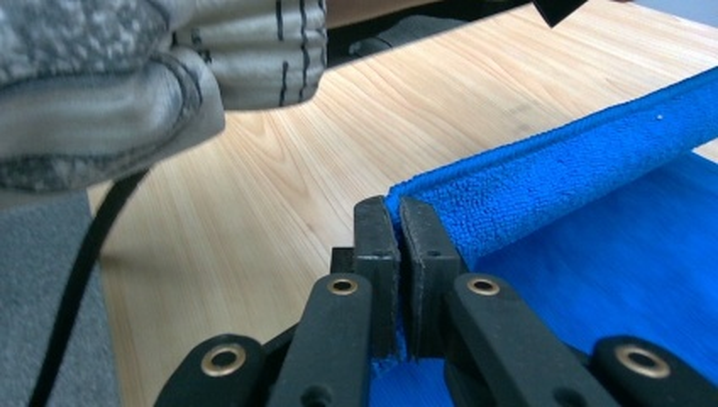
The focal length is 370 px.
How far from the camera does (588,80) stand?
0.327 meters

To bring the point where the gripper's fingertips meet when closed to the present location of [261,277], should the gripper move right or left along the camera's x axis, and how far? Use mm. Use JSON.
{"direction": "left", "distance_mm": 62}

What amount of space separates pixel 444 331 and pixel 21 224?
1.395 meters

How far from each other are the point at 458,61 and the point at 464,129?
11.0 cm

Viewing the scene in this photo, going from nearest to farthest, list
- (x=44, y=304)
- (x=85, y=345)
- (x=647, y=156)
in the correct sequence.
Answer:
1. (x=647, y=156)
2. (x=85, y=345)
3. (x=44, y=304)

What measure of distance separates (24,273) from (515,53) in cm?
121.3

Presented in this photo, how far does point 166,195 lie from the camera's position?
250 millimetres

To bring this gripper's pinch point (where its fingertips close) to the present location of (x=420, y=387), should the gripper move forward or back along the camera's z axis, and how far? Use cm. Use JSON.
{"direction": "forward", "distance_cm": 4.9}

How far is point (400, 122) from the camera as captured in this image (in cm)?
29.6

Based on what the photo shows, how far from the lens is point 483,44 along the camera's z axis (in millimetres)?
382

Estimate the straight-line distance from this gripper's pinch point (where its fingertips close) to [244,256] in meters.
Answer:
0.128

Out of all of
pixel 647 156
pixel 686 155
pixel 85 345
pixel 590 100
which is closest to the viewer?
pixel 647 156

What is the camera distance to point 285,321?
186 millimetres

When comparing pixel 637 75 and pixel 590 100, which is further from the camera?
pixel 637 75

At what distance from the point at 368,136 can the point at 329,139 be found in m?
0.030

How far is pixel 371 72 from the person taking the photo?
35.2 centimetres

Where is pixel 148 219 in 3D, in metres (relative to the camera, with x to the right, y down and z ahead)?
(-0.136, 0.011, 0.236)

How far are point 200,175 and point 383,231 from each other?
8.36 inches

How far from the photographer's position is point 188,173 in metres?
0.264

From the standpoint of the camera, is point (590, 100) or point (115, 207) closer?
point (115, 207)

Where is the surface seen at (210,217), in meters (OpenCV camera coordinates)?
(-0.094, 0.009, 0.235)

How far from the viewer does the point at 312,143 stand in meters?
0.282

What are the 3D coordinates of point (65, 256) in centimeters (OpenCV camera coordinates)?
(-78.3, 14.4, 97.6)

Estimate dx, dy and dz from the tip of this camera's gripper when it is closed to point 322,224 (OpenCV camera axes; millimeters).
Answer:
(-31, 7, 115)

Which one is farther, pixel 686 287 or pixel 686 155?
pixel 686 155

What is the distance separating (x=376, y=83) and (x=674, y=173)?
23.3 cm

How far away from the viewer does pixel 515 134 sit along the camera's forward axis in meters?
0.280
